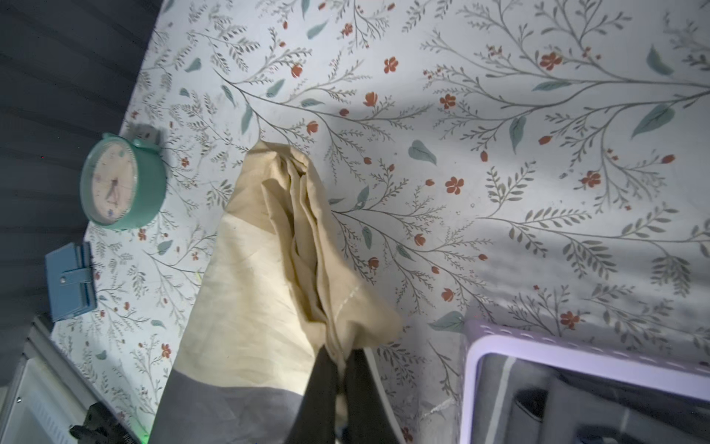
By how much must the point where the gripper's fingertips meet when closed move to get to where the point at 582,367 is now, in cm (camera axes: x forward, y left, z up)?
(4.6, -13.4, -2.9)

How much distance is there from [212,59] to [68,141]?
0.839ft

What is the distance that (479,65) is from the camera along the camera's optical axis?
0.250 m

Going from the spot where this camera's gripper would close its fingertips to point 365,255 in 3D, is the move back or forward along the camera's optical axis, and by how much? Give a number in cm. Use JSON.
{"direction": "forward", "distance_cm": 17.7}

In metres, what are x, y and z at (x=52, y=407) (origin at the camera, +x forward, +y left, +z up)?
(0.420, 0.495, -0.299)

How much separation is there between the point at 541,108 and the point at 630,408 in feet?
0.723

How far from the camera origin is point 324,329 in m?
0.089

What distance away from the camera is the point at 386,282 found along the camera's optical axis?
10.37 inches

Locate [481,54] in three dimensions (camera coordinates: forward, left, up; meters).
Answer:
(0.250, -0.137, 0.154)

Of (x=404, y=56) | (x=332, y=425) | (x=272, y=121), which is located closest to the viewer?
(x=332, y=425)

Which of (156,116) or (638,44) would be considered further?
(156,116)

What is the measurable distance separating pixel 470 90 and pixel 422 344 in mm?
242

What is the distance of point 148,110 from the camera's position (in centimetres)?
39.4

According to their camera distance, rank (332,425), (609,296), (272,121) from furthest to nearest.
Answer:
(272,121) → (609,296) → (332,425)

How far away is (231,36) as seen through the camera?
35.2 centimetres

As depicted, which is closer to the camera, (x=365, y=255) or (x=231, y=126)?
(x=365, y=255)

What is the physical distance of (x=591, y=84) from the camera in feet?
0.725

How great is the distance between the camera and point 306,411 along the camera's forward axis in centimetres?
6.5

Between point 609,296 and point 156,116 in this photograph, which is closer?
point 609,296

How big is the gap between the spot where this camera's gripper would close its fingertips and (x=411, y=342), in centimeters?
18.2

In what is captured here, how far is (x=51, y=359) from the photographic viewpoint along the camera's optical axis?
429mm

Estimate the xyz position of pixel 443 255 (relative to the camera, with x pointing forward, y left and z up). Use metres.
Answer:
(0.249, -0.098, -0.034)

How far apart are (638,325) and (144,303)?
0.562m

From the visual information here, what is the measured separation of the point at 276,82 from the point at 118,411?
50.2 centimetres

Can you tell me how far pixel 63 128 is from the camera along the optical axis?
14.57 inches

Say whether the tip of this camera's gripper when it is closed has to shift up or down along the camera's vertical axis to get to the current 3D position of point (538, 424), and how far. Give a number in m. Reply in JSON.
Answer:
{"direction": "down", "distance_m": 0.089}

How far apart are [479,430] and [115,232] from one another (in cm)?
53.1
